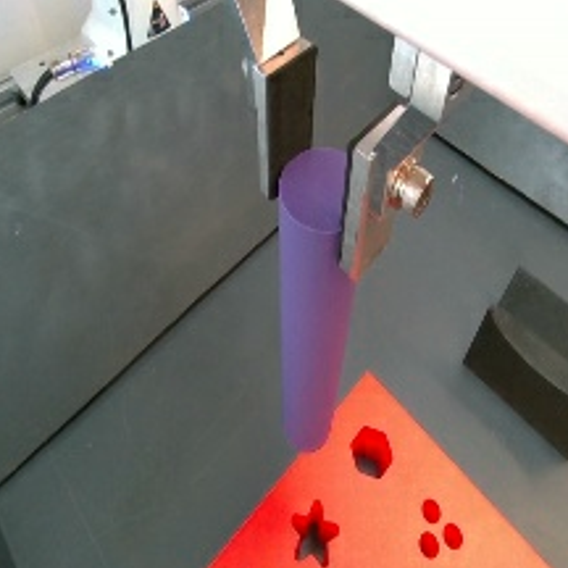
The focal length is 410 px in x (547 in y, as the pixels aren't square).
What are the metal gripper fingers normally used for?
They are used to grasp and hold objects so they can be moved.
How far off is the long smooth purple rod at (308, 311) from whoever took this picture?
The depth is 6.8 in.
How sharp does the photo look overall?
Slightly soft and low-resolution
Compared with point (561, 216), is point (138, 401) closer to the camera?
yes
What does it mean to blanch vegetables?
It means boiling them briefly and then cooling them quickly in ice water.
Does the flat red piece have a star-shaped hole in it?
Yes, it does
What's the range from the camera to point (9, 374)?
Approximately 14.9 in.
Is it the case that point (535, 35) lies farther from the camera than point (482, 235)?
no
